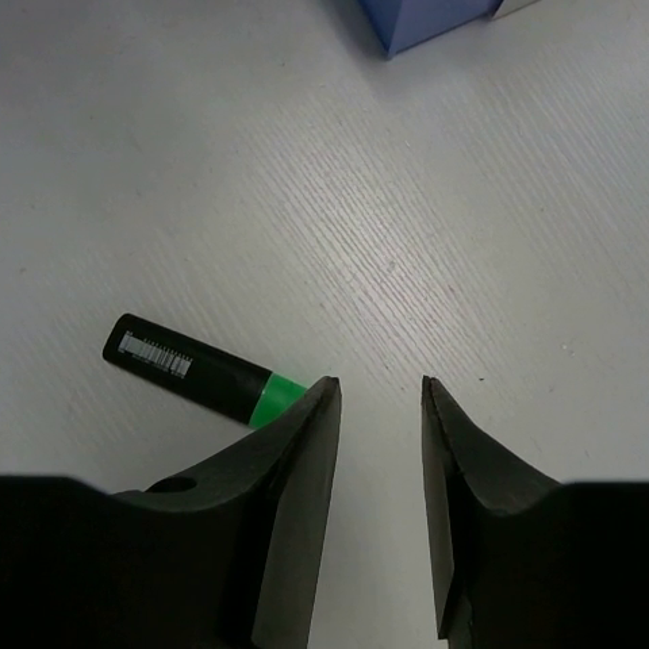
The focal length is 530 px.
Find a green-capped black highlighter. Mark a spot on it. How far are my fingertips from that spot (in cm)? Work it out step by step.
Where the fingertips would meet: at (379, 391), depth ≈ 14.9 cm
Green-capped black highlighter: at (237, 388), depth ≈ 24.3 cm
Forward = object depth − fingertip depth = 24.3 − 14.9 = 9.4 cm
Right of the fingertips ≈ -6.9 cm
Down from the fingertips ≈ 0.9 cm
Straight-line distance = √(forward² + right² + down²) = √(9.4² + (-6.9)² + 0.9²) = 11.7 cm
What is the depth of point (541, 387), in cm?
28.5
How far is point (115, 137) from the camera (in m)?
0.251
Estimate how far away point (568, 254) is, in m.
0.290
